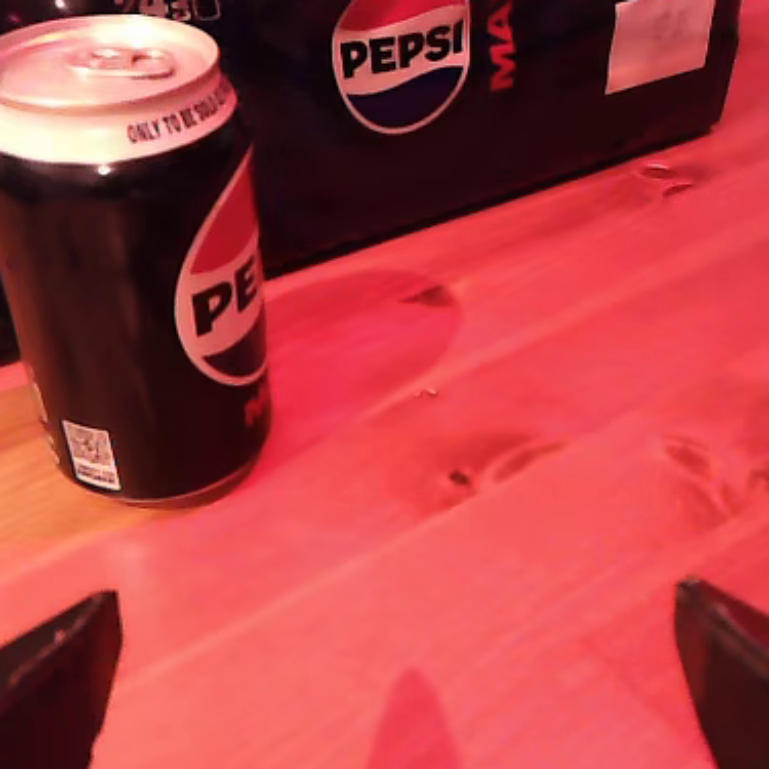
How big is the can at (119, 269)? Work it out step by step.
Actual size: about 12.2 cm
Edges: (95, 18), (142, 504)
Size in pixels = sqrt((142 - 95)^2 + (504 - 18)^2) = 488 px
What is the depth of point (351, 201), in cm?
34.9
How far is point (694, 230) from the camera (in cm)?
37.8
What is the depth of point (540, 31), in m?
0.36
